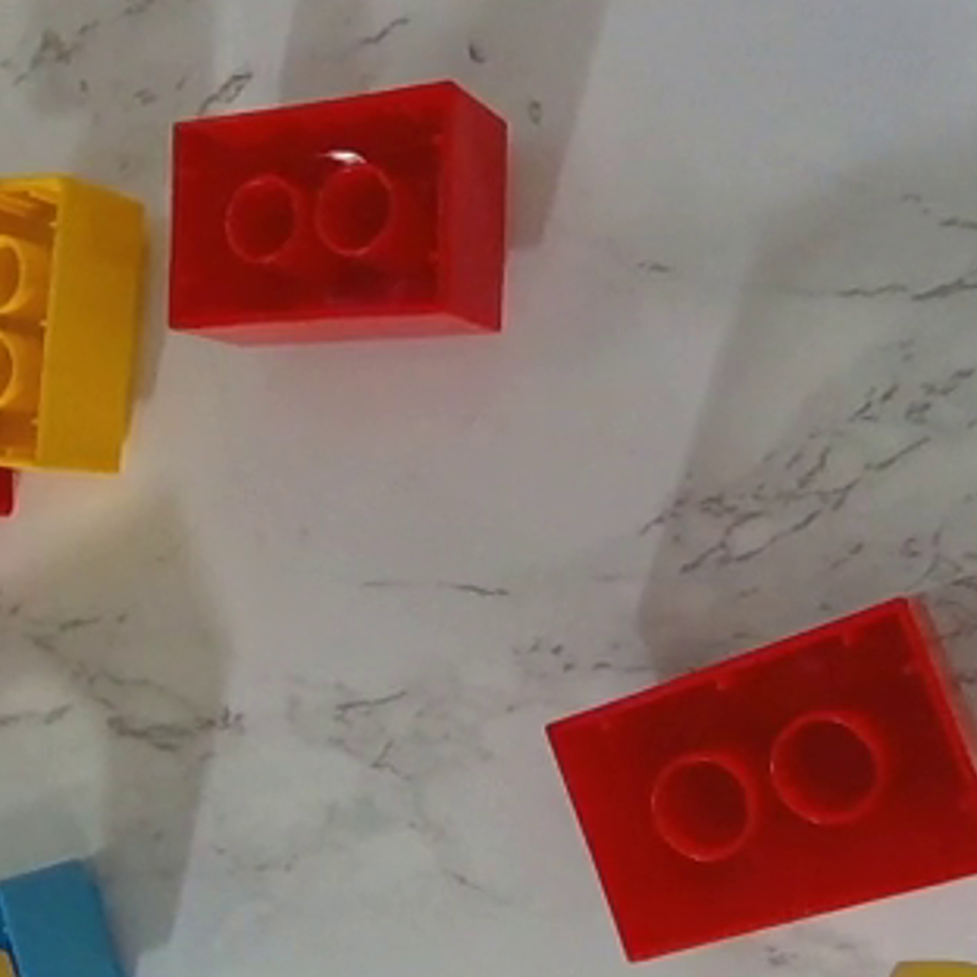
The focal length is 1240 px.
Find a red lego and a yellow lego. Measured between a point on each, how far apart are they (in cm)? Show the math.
Red lego: pixel (803, 778), depth ≈ 14.8 cm
Yellow lego: pixel (39, 255), depth ≈ 20.3 cm
Offset in the image plane ≈ 13.4 cm
Depth offset = 20.3 - 14.8 = 5.5 cm
Total distance = sqrt(offset in the image plane^2 + depth offset^2) = sqrt(13.4^2 + 5.5^2) = 14.5 cm
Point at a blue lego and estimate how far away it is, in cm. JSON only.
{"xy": [45, 919], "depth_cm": 20.9}
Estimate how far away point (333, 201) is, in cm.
17.7
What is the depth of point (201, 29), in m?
0.21
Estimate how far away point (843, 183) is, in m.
0.17
